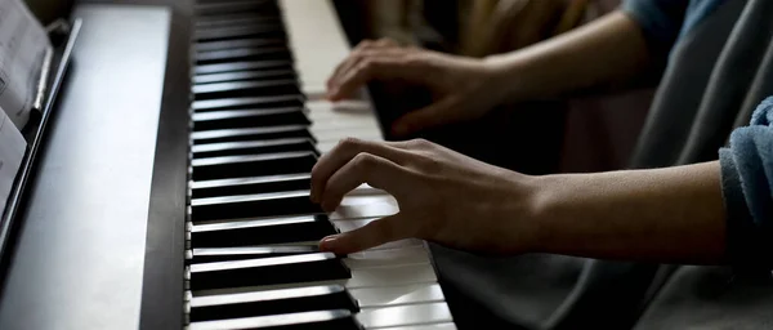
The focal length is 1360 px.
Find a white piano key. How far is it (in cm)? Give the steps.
Position in the image: (352, 282)
Opposite edges: (192, 293), (432, 272)
Apparent size = √((432 - 192)² + (293 - 272)²) = 241 px
Actual size ≈ 14.5 cm
Depth = focal length × actual size / apparent size = 1360 × 14.5 / 241 = 81.8 cm
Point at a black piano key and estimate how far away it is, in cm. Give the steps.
Position in the image: (272, 302)
Opposite edges: (191, 308), (353, 298)
Apparent size = √((353 - 191)² + (308 - 298)²) = 162 px
Actual size ≈ 9.3 cm
Depth = focal length × actual size / apparent size = 1360 × 9.3 / 162 = 78.1 cm
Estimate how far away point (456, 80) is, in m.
1.080
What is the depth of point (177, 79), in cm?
102.5
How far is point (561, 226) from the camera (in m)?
0.820
